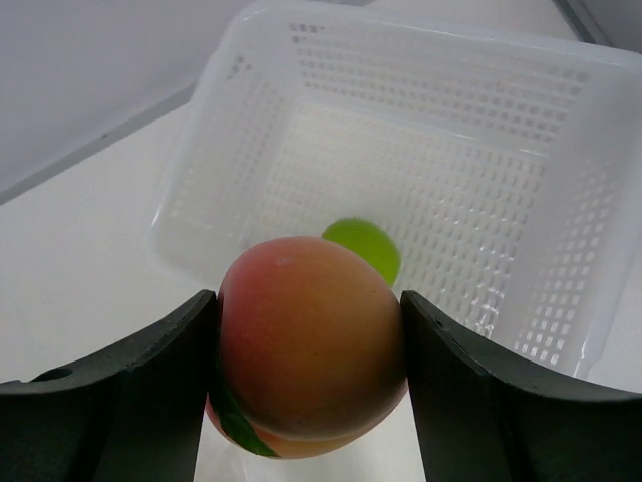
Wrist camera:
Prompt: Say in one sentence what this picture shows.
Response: A gripper with two black fingers holds a peach-like fruit near a white perforated basket on a pale surface.

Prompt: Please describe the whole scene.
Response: Two dark gripper fingers hold a round, orange-red, peach-like object with a green leaf shape on it. Behind it is a white plastic basket full of small holes, with a bright green rounded object partly visible. The basket rests on a plain white surface.

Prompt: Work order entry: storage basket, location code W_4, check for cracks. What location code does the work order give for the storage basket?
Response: W_4

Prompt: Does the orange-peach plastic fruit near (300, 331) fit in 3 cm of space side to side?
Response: no

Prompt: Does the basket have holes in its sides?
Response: Yes, it does.

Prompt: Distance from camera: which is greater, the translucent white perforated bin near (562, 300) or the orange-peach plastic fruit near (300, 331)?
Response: the translucent white perforated bin

